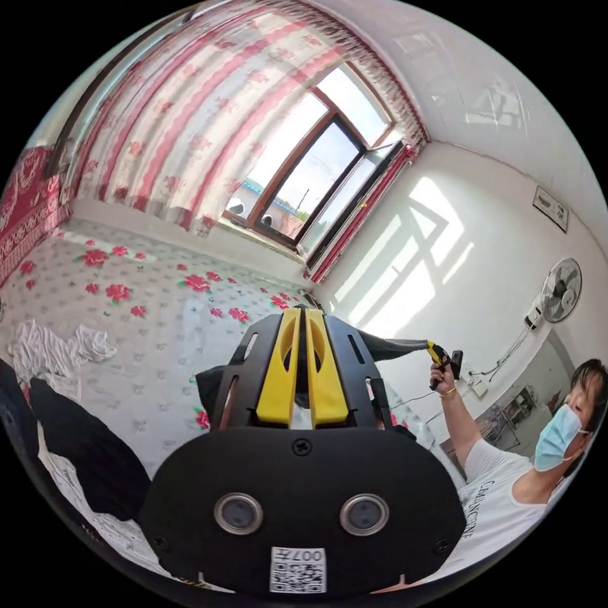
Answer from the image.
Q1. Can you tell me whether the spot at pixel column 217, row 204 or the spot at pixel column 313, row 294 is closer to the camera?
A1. the spot at pixel column 217, row 204

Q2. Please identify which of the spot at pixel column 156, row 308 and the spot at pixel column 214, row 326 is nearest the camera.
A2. the spot at pixel column 156, row 308

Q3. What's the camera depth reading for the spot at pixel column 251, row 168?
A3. 1015 millimetres

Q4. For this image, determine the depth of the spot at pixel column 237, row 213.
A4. 1465 millimetres

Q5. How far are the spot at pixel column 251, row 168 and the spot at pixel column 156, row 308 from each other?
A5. 1114 millimetres

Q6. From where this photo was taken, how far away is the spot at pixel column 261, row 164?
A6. 1255 millimetres

